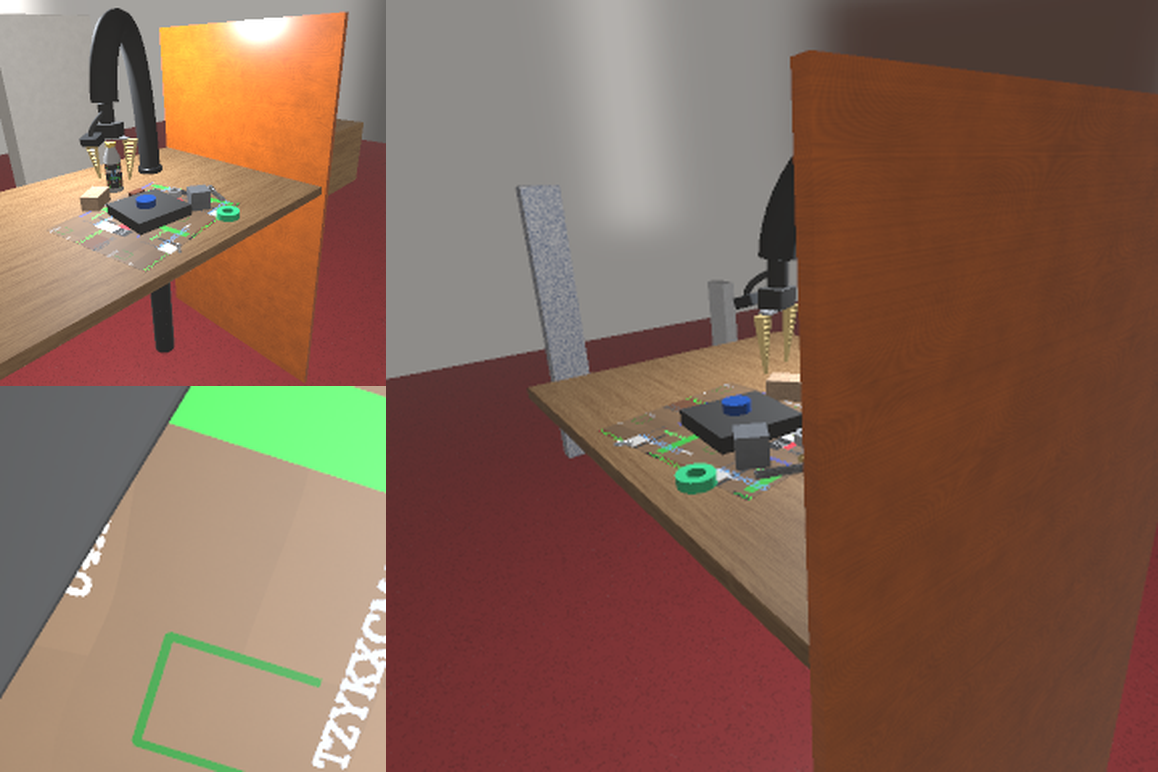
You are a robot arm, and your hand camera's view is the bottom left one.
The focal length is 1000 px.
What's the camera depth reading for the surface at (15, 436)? 6.9in
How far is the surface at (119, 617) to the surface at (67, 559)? 1.6in
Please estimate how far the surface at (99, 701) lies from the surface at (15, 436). 2.9in
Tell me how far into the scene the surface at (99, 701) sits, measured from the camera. 8.9in
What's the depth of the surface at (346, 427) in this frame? 7.9in
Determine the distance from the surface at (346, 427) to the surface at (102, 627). 2.7in
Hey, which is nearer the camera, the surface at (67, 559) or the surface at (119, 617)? the surface at (67, 559)
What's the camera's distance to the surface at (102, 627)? 8.7in
